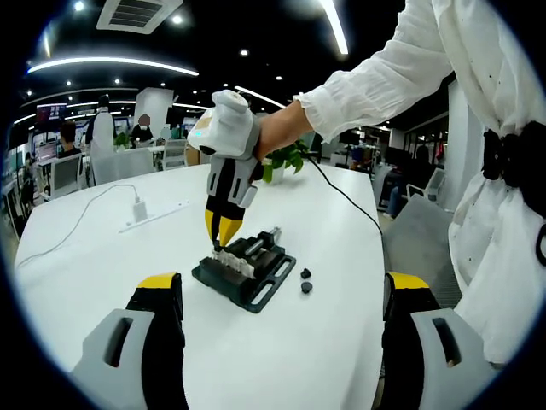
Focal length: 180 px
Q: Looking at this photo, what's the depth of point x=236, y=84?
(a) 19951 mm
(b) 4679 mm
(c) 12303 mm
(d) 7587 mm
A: b
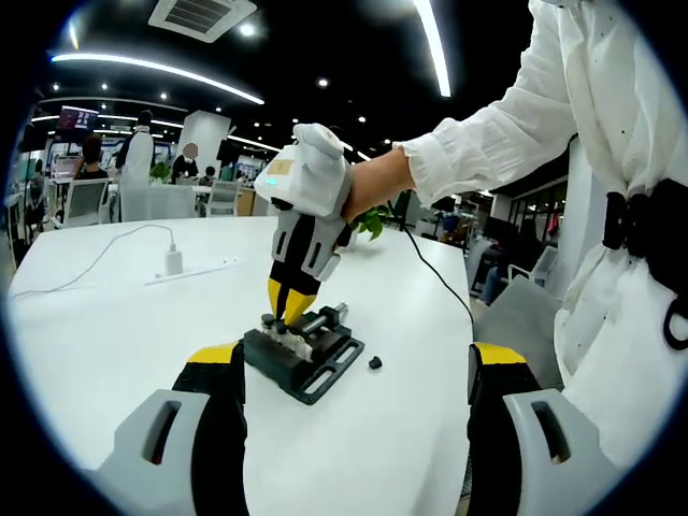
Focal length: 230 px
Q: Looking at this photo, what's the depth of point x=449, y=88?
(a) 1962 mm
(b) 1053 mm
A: a
